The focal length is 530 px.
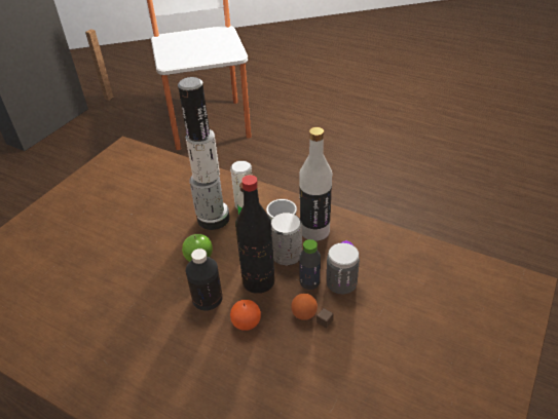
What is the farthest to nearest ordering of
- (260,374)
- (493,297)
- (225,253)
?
(225,253)
(493,297)
(260,374)

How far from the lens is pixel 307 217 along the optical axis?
4.204ft

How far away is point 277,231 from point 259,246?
0.337 ft

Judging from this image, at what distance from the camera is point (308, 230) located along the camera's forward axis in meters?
1.309

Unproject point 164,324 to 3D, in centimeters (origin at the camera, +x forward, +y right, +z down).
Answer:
(115.3, -24.9, 25.0)

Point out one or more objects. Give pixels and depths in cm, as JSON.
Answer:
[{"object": "can", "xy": [287, 238], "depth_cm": 120.3}, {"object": "bottle", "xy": [309, 265], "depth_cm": 115.6}]

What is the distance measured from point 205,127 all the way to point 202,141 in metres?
0.032

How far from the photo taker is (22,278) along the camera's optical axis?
1265mm

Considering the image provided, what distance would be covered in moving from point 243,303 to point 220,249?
23.7 cm

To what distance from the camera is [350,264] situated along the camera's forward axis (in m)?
1.132

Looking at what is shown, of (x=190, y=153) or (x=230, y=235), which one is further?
(x=230, y=235)

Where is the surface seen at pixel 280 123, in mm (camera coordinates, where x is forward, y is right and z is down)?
(2960, 5, -479)

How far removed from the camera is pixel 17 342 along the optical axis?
3.706 feet

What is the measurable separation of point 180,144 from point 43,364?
1829 mm

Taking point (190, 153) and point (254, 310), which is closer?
point (254, 310)

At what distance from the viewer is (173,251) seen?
4.322 feet

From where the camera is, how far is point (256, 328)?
1136 mm

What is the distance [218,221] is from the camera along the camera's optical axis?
4.425 feet
